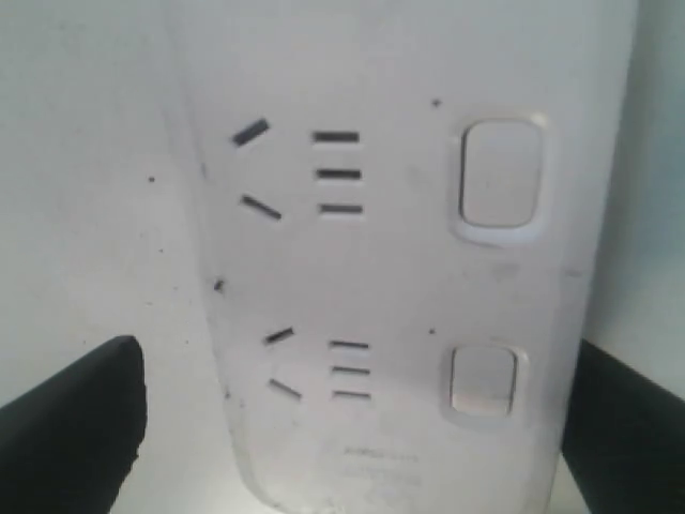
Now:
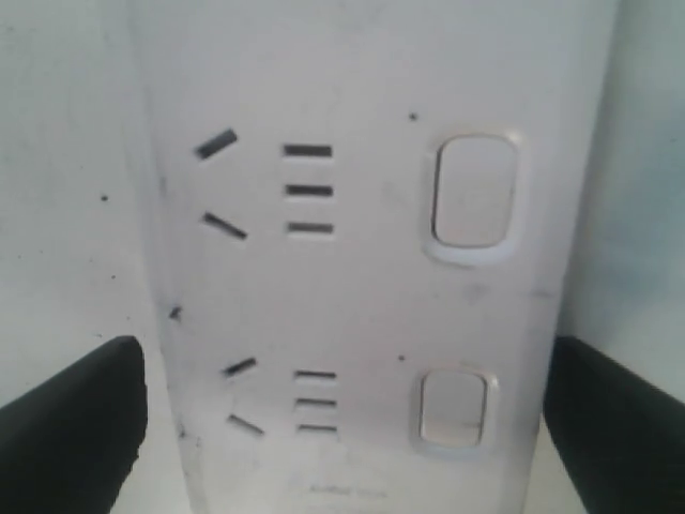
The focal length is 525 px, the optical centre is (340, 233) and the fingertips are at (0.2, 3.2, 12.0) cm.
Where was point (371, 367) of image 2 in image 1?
[402, 339]
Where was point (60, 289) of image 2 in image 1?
[114, 261]
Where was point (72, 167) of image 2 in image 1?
[122, 150]
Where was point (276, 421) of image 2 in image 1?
[313, 386]
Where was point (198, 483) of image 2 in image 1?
[241, 440]
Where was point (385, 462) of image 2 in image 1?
[417, 428]
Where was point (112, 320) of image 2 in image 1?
[162, 291]
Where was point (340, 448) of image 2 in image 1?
[374, 413]
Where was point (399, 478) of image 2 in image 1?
[430, 444]
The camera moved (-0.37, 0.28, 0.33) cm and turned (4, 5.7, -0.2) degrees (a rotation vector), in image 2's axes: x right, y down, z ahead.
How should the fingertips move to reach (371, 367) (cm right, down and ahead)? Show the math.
Match in image 1: (402, 339)
Lens distortion: small
Without the rotation = (402, 339) rotated by (-4, -5.7, 0.2) degrees = (350, 377)
Parallax in x = 350 - 371 = -21 px
Pixels from centre = 350 - 340 = 10 px
Depth = (focal length · move right - pixels from centre · move ahead) / parallax = (525 · (-0.37) - 10 · 0.33) / (-21) = (-194.25 - 3.3) / (-21) = -197.55 / (-21) = 9.4 cm
Right of the camera = (x - centre x) · depth / focal length = (371 - 340) · 9.4 / 525 = 0.6 cm
Down from the camera = (y - centre y) · depth / focal length = (367 - 233) · 9.4 / 525 = 2.4 cm
Offset = (right, down, depth) - fingertips = (0.6, 2.4, 9.4) - (0.2, 3.2, 12.0) = (0.4, -0.8, -2.6) cm
Would the fingertips close on that exact spot? maybe
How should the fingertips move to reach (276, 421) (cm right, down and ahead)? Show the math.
Match in image 1: (313, 386)
Lens distortion: small
Without the rotation = (313, 386) rotated by (-4, -5.7, 0.2) degrees = (258, 428)
Parallax in x = 258 - 276 = -18 px
Pixels from centre = 258 - 340 = -82 px
Depth = (focal length · move right - pixels from centre · move ahead) / parallax = (525 · (-0.37) - (-82) · 0.33) / (-18) = (-194.25 - (-27.06)) / (-18) = -167.19 / (-18) = 9.3 cm
Right of the camera = (x - centre x) · depth / focal length = (276 - 340) · 9.3 / 525 = -1.1 cm
Down from the camera = (y - centre y) · depth / focal length = (421 - 233) · 9.3 / 525 = 3.3 cm
Offset = (right, down, depth) - fingertips = (-1.1, 3.3, 9.3) - (0.2, 3.2, 12.0) = (-1.3, 0.1, -2.7) cm
Would the fingertips close on that exact spot? maybe
